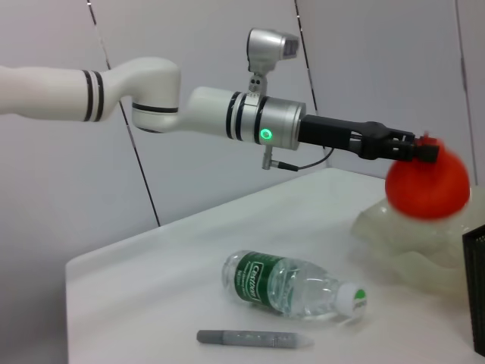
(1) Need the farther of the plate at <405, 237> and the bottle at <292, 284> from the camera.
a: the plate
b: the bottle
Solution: a
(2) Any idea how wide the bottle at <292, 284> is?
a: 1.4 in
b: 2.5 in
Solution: b
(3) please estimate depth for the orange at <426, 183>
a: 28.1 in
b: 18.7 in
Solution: b
